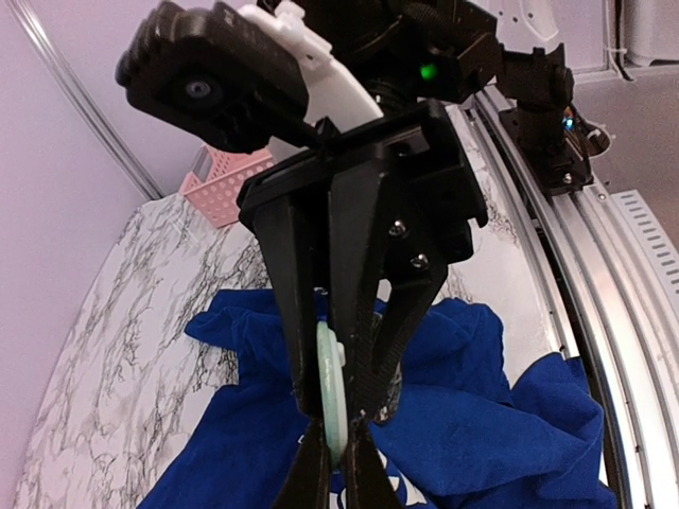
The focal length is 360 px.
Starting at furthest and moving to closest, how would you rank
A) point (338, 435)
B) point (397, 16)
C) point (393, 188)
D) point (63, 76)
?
point (63, 76) > point (397, 16) > point (393, 188) > point (338, 435)

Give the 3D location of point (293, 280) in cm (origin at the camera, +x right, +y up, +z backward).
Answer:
(-1.4, -1.0, -11.7)

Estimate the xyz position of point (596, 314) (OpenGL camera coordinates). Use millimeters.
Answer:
(228, -57, -258)

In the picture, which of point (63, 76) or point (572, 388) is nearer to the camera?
point (572, 388)

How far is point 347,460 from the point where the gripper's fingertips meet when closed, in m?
0.022

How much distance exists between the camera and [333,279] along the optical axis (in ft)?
0.359

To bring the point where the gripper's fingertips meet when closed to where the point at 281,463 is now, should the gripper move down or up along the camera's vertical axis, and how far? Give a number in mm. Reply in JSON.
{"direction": "down", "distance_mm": 123}

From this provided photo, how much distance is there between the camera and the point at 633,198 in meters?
0.308

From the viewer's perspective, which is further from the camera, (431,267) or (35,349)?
(35,349)

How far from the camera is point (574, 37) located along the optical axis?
1.532 ft

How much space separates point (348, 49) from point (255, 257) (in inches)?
13.10

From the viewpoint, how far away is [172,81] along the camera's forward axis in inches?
3.27

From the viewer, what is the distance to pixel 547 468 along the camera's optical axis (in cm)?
14.0

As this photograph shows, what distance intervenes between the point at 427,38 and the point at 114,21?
0.650 m

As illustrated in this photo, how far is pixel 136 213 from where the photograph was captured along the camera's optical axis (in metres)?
0.719

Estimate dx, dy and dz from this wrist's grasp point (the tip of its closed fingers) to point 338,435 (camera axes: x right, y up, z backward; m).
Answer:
(0.000, 0.009, 0.015)

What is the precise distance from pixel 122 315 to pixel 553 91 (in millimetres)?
648

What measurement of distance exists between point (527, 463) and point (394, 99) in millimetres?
195

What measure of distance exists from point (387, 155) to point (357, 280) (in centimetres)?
4.4

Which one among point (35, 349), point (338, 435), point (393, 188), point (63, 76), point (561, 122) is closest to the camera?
point (338, 435)

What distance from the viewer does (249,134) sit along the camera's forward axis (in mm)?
109

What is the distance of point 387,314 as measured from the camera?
137 mm

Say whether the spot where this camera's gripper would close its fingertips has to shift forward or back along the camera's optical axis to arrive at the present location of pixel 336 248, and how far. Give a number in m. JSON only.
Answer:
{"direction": "forward", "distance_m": 0.019}

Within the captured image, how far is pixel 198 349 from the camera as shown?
1.257ft

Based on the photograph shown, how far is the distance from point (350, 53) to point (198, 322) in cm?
32.4

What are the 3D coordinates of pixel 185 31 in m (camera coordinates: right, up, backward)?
(-0.037, 0.053, -0.071)

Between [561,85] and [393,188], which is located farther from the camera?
[561,85]
